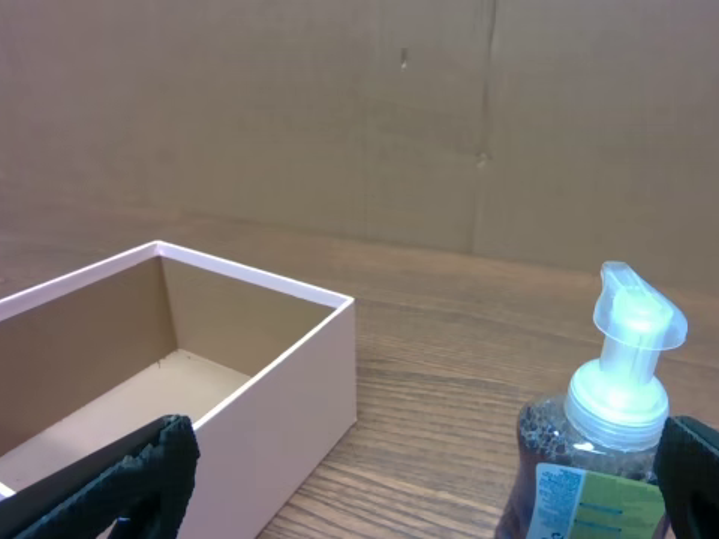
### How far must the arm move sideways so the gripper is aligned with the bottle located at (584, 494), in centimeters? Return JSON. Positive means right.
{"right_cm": 7.3}

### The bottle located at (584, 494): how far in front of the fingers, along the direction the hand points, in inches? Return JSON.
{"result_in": 3.2}

